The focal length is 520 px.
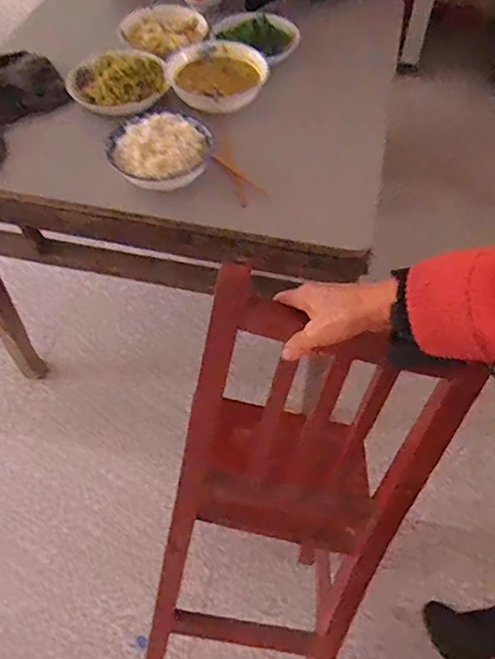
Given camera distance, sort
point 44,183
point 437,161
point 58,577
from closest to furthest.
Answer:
point 44,183 → point 58,577 → point 437,161

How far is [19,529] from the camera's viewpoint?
3.865 ft

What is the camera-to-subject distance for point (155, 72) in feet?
3.03

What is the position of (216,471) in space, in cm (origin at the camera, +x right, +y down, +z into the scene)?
(-4.1, 18.6, 67.5)

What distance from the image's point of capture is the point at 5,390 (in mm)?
1369

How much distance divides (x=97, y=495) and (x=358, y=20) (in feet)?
4.20

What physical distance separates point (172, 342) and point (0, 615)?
736mm

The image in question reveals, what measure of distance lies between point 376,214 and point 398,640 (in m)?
1.18

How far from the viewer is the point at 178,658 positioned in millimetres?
1038

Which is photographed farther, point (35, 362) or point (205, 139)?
point (35, 362)

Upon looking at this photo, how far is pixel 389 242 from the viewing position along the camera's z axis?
1.72 m

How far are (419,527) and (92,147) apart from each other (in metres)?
1.09

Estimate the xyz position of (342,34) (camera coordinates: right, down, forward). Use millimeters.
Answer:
(233, -723, 1263)

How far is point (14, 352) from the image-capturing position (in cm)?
126.7

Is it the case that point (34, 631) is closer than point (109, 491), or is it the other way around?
point (34, 631)

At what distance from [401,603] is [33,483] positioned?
0.89 metres

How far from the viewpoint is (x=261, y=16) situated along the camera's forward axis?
101.2 cm

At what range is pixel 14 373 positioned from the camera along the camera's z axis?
140.4cm

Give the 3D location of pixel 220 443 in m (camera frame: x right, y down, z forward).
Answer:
(-0.034, 0.142, 0.639)

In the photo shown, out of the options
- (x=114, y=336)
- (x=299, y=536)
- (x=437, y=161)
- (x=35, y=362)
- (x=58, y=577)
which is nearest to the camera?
(x=299, y=536)

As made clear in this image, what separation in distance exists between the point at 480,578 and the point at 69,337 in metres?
1.19

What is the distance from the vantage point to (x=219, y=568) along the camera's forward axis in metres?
1.12

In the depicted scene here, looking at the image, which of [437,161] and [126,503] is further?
[437,161]
